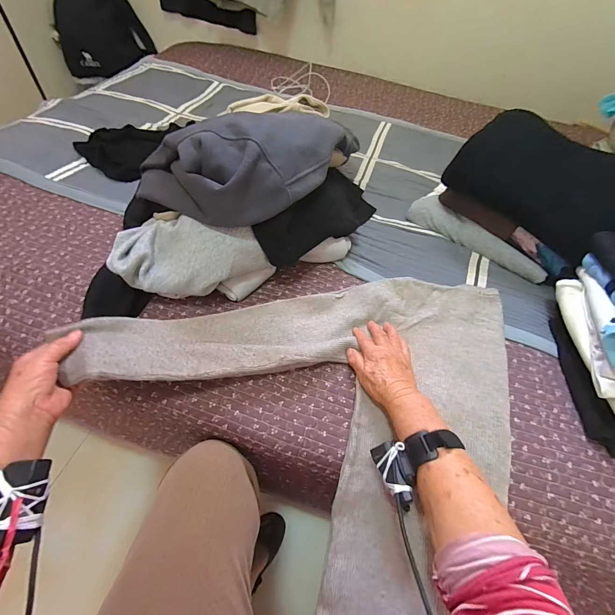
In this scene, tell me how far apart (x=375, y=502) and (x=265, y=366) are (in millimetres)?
237

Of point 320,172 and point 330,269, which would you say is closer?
point 320,172

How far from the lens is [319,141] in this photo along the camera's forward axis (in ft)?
1.937

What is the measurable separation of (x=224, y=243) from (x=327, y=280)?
223mm

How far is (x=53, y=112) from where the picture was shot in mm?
918

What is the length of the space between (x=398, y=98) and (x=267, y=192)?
101.7 cm

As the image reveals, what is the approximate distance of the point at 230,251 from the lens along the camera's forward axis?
1.704ft

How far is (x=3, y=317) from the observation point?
1.700 feet

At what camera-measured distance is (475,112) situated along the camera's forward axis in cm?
118.3

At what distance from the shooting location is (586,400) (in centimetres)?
47.1

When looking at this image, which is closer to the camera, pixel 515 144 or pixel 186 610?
pixel 186 610

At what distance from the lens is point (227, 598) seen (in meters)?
0.361

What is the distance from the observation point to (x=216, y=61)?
1.279 m

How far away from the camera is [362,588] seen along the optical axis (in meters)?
0.384

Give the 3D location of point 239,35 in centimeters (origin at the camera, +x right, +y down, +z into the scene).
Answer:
(-29.5, -117.1, 134.8)

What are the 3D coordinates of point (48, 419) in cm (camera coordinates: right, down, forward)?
(-30.0, 13.0, 36.3)

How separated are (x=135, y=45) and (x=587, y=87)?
195.9 cm

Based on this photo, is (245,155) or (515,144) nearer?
(245,155)

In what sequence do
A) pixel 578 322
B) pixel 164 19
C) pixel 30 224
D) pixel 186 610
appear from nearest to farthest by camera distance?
pixel 186 610
pixel 578 322
pixel 30 224
pixel 164 19

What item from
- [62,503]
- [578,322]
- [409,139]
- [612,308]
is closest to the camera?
[612,308]

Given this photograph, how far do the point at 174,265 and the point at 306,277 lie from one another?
25.0cm

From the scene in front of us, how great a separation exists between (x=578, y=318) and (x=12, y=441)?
0.792 meters

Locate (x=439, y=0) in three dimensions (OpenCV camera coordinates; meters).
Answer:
(0.497, -1.156, 1.178)
